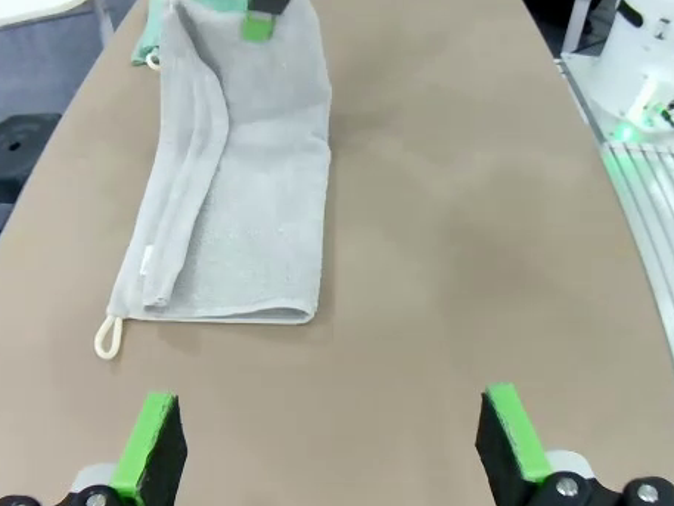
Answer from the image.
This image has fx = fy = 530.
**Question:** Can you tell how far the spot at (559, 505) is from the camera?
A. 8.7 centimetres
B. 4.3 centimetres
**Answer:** A

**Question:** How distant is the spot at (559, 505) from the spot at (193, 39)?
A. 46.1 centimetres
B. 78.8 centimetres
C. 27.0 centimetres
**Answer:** A

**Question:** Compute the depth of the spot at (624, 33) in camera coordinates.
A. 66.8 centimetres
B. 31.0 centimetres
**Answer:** A

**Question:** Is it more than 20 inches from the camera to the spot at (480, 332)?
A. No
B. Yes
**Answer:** A

